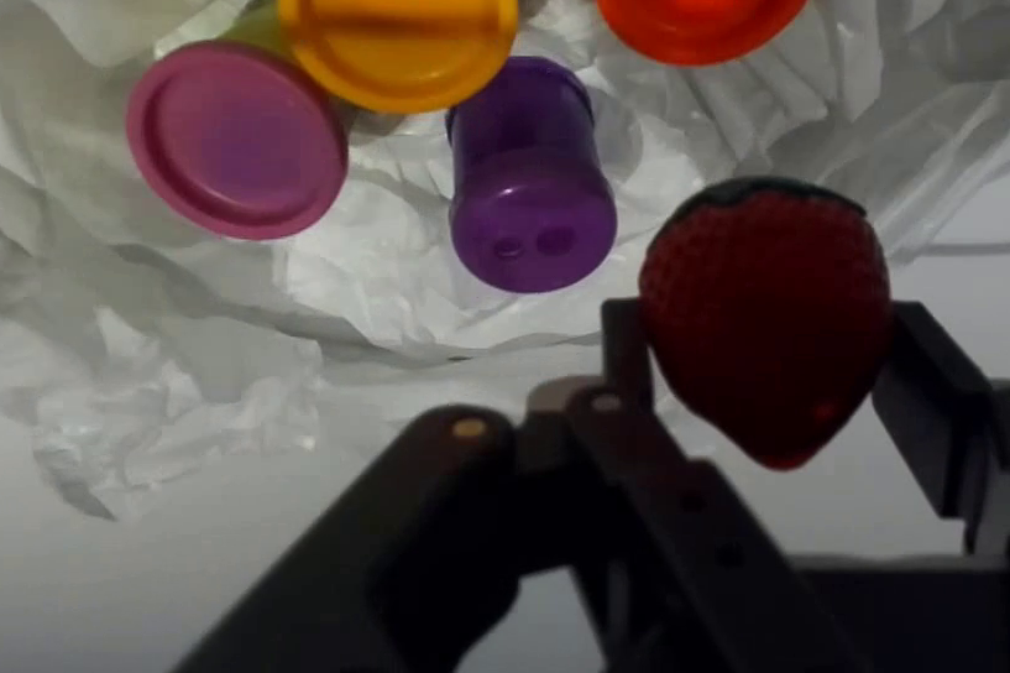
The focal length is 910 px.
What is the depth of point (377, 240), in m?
0.296
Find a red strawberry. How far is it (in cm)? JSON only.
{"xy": [776, 328], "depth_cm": 15.3}
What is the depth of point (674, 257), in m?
0.159
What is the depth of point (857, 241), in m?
0.157
